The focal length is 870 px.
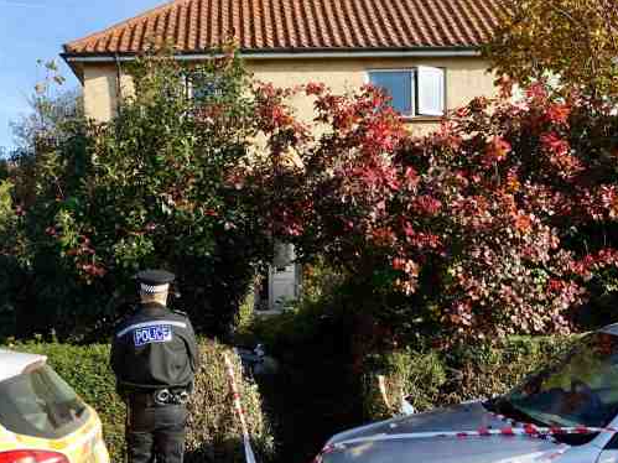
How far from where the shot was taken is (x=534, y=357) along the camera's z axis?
721 cm

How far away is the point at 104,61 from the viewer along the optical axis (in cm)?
1819

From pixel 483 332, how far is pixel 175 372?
2.82 m

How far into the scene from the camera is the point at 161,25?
1967 cm

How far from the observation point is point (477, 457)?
14.9 feet

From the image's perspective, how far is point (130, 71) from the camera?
9190 mm

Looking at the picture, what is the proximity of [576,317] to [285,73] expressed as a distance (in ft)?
37.7

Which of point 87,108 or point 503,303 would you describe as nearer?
point 503,303

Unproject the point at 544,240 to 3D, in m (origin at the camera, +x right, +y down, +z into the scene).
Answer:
(1.88, 0.08, 7.20)

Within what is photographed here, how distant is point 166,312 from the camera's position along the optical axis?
5.70 meters

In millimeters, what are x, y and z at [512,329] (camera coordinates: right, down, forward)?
(1655, 812, 7255)

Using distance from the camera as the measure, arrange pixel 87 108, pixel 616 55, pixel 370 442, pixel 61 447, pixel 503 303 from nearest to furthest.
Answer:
pixel 61 447 → pixel 370 442 → pixel 503 303 → pixel 616 55 → pixel 87 108

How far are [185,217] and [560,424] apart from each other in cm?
401

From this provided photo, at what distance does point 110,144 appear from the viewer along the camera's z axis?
314 inches

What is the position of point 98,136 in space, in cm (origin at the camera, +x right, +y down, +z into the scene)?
(-197, -89, 807)

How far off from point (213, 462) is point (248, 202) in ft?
8.29

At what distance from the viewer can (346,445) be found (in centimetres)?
517

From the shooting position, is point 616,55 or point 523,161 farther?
point 616,55

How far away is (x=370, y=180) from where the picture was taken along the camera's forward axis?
7189 millimetres

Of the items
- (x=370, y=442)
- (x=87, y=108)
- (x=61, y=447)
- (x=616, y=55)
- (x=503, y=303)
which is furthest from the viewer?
(x=87, y=108)

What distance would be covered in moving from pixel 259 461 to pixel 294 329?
10.2 feet

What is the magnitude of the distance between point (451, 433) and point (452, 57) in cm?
1484

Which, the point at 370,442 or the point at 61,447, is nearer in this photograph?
the point at 61,447
